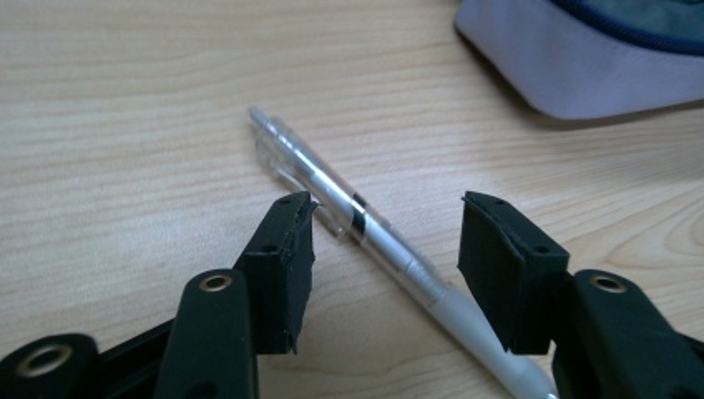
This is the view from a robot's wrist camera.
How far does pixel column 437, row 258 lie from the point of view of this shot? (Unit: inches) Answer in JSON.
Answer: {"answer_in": 5.0}
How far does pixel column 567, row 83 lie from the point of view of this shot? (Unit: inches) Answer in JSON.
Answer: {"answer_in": 5.6}
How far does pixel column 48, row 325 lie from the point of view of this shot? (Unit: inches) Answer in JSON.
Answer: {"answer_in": 3.9}
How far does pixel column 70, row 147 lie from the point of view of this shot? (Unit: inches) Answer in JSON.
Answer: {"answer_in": 4.9}
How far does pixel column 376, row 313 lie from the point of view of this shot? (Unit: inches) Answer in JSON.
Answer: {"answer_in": 4.5}
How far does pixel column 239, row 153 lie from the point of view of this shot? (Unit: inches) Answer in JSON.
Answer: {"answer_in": 5.3}
